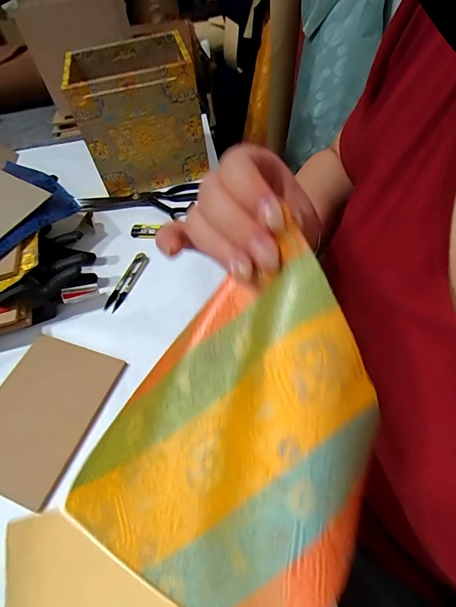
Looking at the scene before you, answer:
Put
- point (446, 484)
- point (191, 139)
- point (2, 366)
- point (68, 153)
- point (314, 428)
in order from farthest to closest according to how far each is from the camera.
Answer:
point (68, 153)
point (191, 139)
point (2, 366)
point (446, 484)
point (314, 428)

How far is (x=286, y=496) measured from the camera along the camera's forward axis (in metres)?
0.153

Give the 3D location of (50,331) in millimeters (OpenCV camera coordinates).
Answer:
(-226, 36, 443)

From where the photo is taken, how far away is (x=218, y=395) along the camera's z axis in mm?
182

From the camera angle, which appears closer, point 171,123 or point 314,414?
point 314,414

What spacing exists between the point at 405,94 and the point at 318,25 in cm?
118.4

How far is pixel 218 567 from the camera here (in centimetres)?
15.9

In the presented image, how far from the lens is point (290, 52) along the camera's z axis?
1414 millimetres

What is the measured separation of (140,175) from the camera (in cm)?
58.0

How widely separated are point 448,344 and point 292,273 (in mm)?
92

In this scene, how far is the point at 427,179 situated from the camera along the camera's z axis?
19.9cm

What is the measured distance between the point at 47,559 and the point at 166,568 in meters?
0.107

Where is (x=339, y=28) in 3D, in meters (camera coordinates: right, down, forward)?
(0.352, -0.872, 1.102)

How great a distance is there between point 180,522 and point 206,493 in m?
0.019

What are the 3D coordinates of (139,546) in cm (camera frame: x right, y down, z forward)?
(-4.5, 12.2, 17.4)

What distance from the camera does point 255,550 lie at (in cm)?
15.4

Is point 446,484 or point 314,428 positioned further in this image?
point 446,484

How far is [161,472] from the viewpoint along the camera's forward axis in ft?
0.591

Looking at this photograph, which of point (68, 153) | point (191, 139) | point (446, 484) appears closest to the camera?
point (446, 484)

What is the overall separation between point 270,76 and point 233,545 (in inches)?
67.22

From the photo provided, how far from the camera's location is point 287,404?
0.158m

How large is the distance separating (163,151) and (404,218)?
1.489 ft

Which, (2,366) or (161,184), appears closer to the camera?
(2,366)
